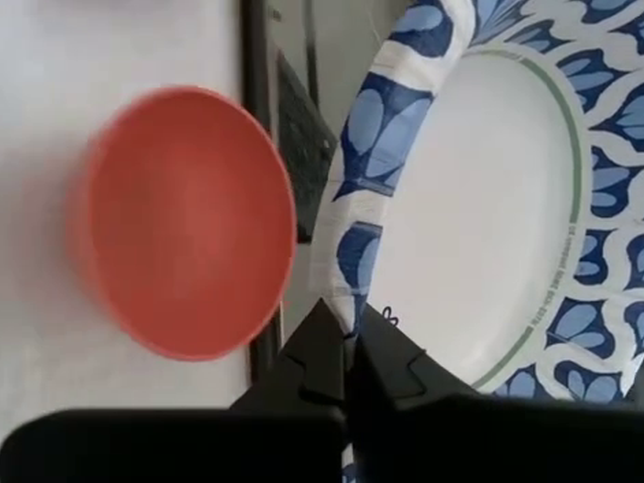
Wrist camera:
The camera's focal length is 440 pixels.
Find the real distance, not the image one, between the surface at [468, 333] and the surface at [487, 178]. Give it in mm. Straight line: 58 millimeters.
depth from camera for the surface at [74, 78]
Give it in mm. Approximately 248 millimeters.
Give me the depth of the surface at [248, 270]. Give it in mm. I'd estimate 295 millimeters.
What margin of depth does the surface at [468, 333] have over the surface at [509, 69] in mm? Around 25 millimeters deeper.
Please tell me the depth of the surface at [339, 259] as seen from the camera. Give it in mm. 85 millimeters or so.
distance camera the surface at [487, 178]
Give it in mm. It's about 163 millimeters away.
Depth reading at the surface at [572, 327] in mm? 181 millimeters from the camera.
